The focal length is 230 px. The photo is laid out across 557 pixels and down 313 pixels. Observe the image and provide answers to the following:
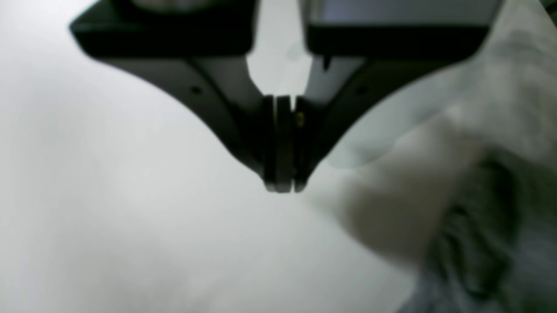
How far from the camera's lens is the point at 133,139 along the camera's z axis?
0.210 metres

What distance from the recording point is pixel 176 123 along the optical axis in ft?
0.677

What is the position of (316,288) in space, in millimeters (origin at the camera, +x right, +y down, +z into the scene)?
(32, 110, 197)

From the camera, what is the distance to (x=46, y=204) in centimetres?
22.5

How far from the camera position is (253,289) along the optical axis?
0.203 m

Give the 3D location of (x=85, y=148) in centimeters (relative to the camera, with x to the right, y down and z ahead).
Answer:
(-17.4, -0.8, 21.6)

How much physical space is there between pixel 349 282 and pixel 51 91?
32.0 centimetres

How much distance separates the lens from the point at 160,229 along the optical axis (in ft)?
0.686

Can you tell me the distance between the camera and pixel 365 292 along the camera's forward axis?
0.195 meters

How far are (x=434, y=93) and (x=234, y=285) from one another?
22.9 centimetres

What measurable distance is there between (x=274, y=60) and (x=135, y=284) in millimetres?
233

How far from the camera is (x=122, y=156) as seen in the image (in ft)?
0.693

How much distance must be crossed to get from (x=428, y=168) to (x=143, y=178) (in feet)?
0.788

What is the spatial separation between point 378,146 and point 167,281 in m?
0.217

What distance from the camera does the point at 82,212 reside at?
218mm

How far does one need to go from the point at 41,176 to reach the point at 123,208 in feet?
0.308

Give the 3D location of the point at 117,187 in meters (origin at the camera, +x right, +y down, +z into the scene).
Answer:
(-0.143, 0.027, 0.212)

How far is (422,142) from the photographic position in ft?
0.620
